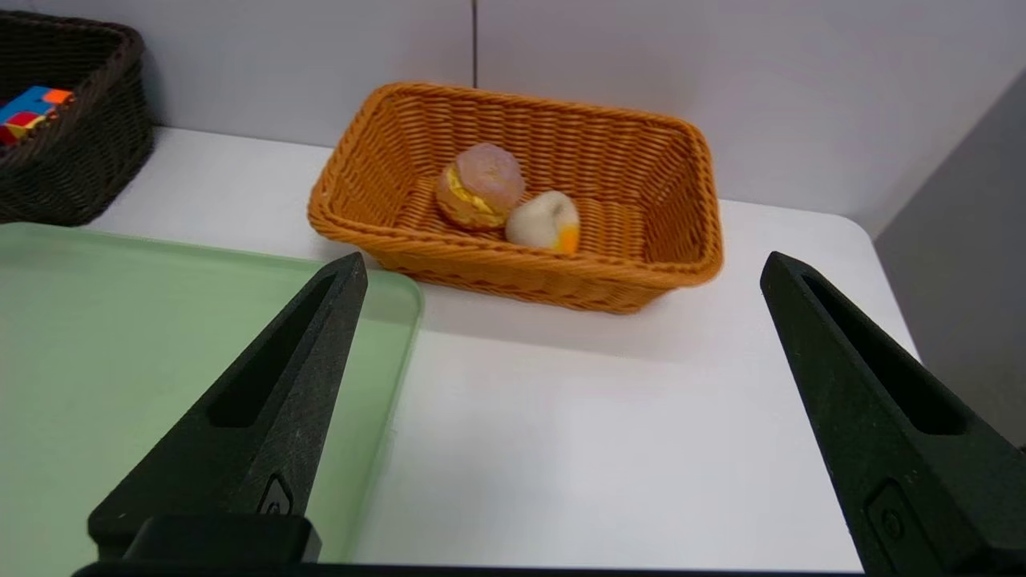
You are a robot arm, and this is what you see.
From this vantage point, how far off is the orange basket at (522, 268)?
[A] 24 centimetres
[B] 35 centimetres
[B]
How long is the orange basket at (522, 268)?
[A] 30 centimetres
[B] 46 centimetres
[A]
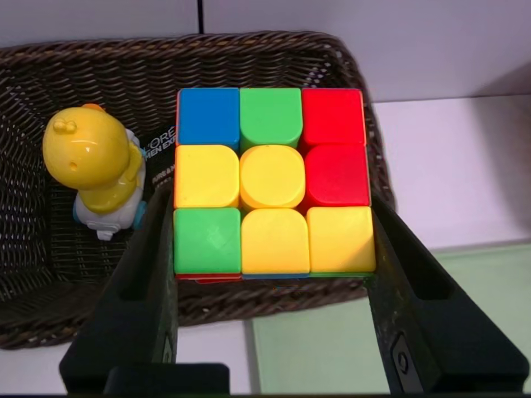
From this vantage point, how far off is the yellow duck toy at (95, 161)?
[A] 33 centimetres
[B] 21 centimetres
[B]
